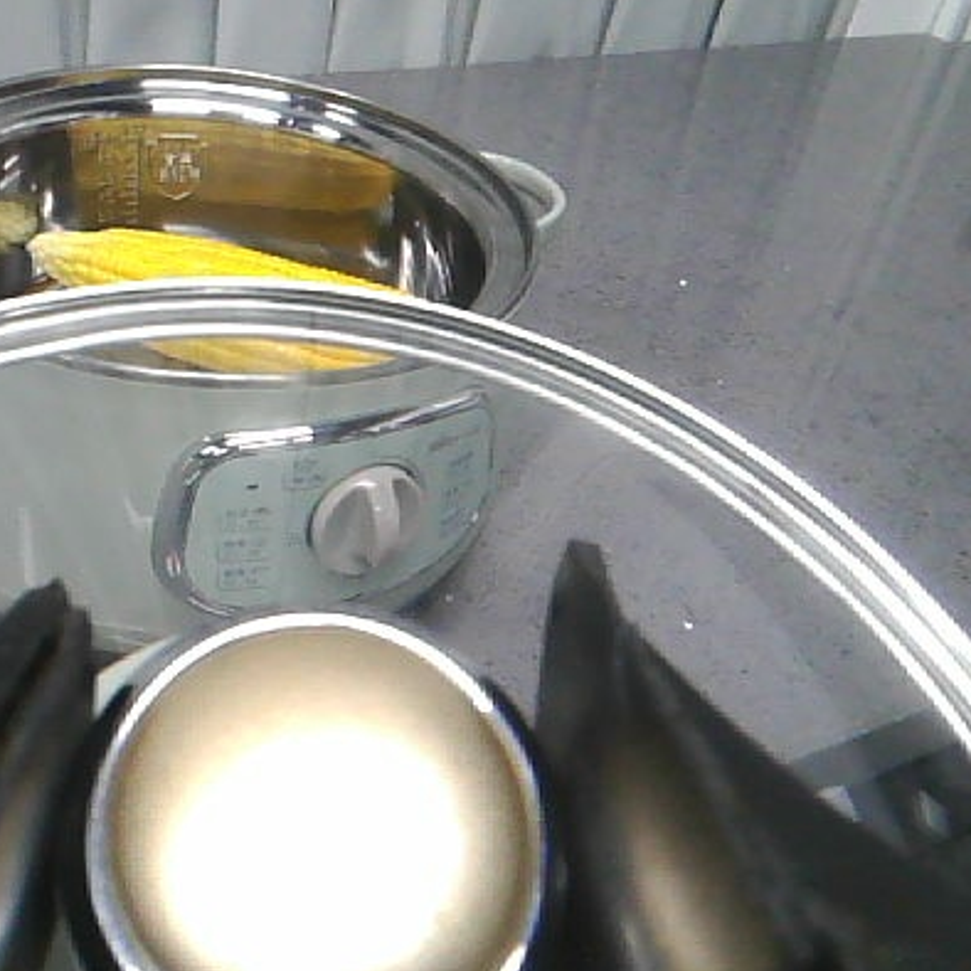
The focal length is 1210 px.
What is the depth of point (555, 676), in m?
0.114
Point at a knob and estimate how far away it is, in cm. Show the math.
Position in the image: (370, 511)
Edges: (316, 552), (419, 484)
Apparent size = √((419 - 316)² + (552 - 484)²) = 123 px
Real size ≈ 4.0 cm
Depth = focal length × real size / apparent size = 1210 × 4.0 / 123 = 39.3 cm
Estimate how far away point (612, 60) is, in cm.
102.7
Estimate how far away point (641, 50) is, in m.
1.062
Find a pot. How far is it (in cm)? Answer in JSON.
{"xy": [232, 494], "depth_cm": 35.6}
